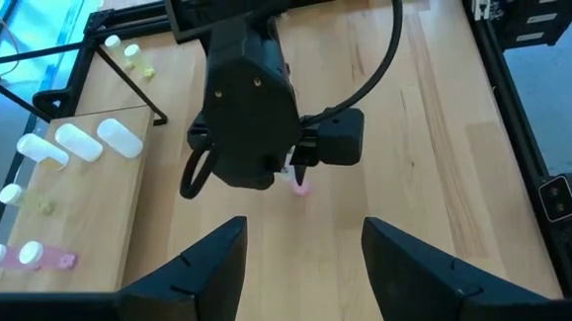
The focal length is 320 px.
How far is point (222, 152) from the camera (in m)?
0.233
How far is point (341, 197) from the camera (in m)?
0.434
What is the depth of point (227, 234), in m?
0.091
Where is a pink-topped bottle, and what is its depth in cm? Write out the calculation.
Position in the image: (39, 256)
Opposite edges: (20, 250), (74, 266)
Size in the image = sqrt((74 - 20)^2 + (266 - 250)^2) = 56 px
Physical size ≈ 6.6 cm
Distance = focal length * physical size / size in the image = 320 * 6.6 / 56 = 37.7 cm
